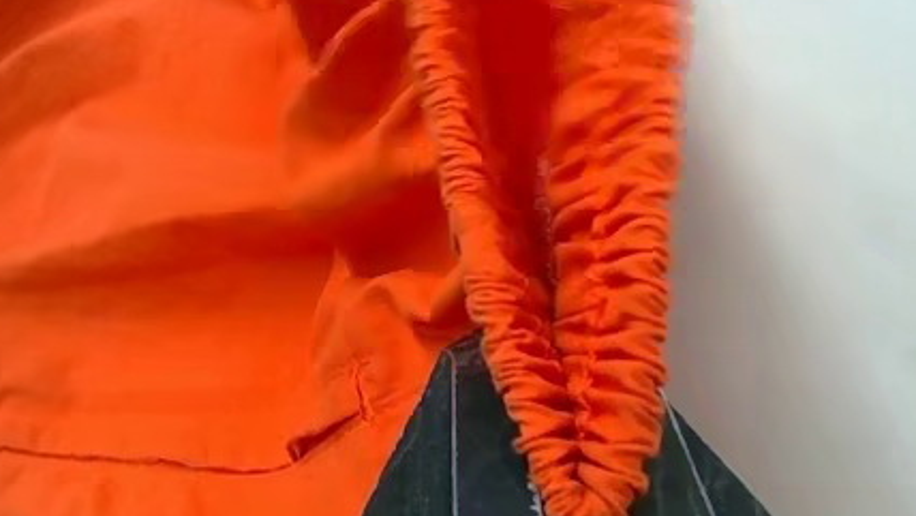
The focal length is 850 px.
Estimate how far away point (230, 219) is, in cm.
16.1
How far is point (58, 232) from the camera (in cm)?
17.6
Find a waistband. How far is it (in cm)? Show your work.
Location: (576, 422)
Edges: (437, 170), (677, 170)
Apparent size = 677 − 437 = 240 px
Actual size ≈ 2.1 cm
Depth = focal length × actual size ÷ apparent size = 850 × 2.1 ÷ 240 = 7.4 cm
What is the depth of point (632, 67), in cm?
7.2
